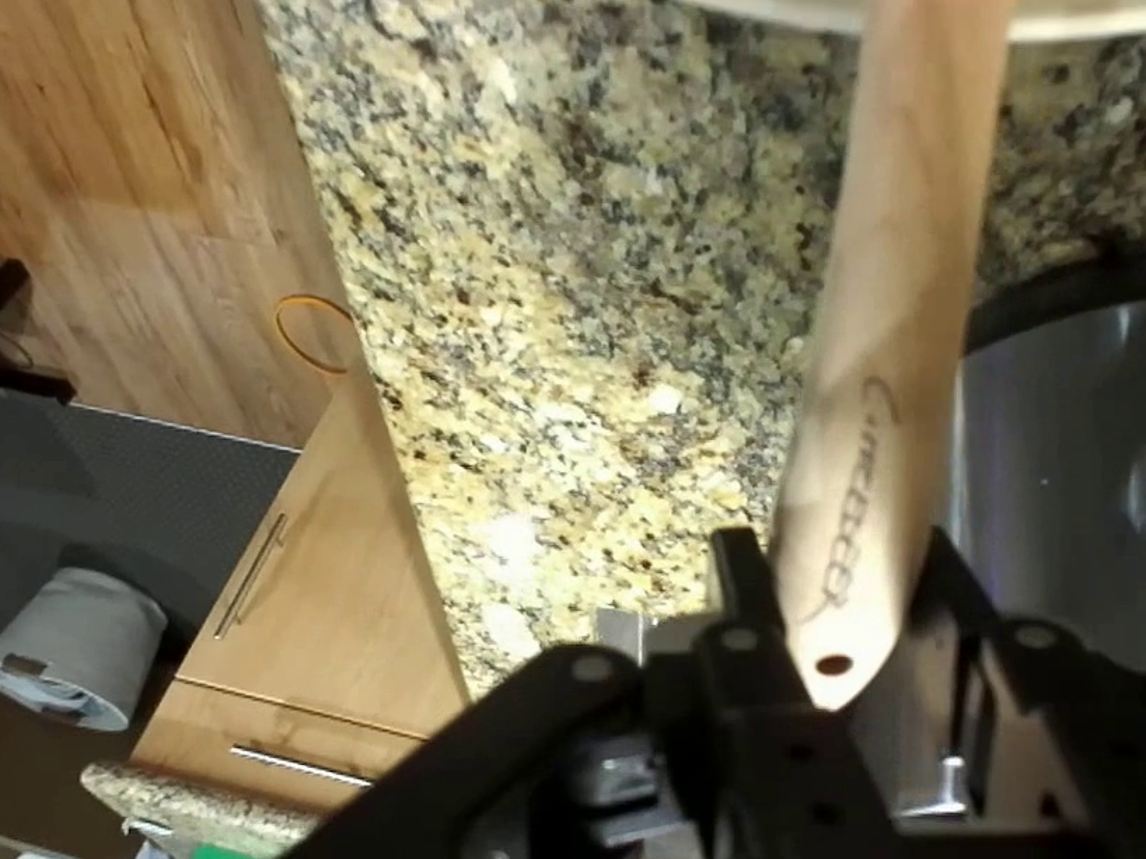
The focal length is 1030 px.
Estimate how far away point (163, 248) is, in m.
1.789
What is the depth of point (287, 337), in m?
1.892
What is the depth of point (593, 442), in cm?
44.3
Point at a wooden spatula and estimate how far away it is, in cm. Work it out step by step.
Pixel: (865, 463)
Endpoints: (814, 333), (959, 359)
Size in the image = sqrt((959 - 814)^2 + (359 - 333)^2) = 147 px
Physical size: about 2.1 cm
Distance from the camera = focal length * physical size / size in the image = 1030 * 2.1 / 147 = 14.7 cm
